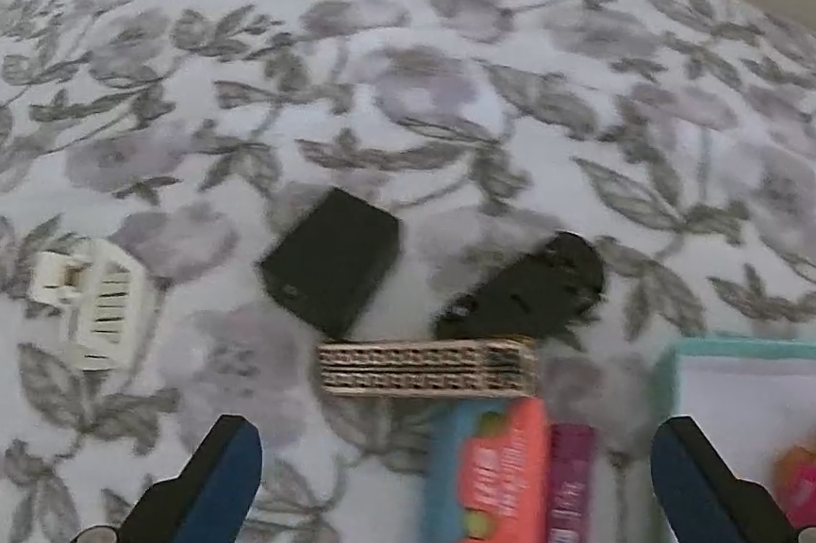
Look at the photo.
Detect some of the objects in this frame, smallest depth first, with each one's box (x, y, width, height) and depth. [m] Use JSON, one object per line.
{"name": "brown patterned bar", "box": [318, 338, 220, 61], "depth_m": 0.194}
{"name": "white plastic object", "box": [28, 239, 124, 132], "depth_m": 0.210}
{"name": "black plastic part", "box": [258, 189, 143, 152], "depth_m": 0.221}
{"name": "black plastic part", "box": [433, 232, 173, 108], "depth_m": 0.225}

